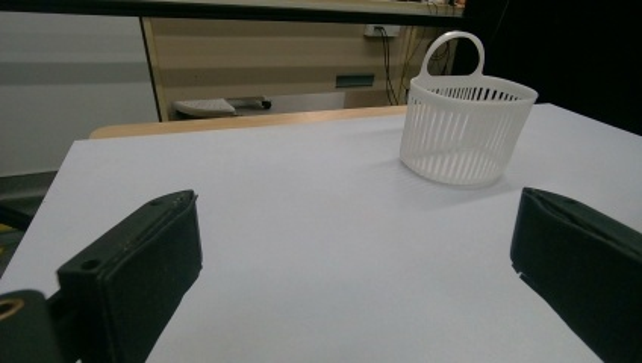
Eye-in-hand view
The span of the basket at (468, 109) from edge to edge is 11.8 centimeters.
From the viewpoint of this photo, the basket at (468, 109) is 30.0 centimeters away.
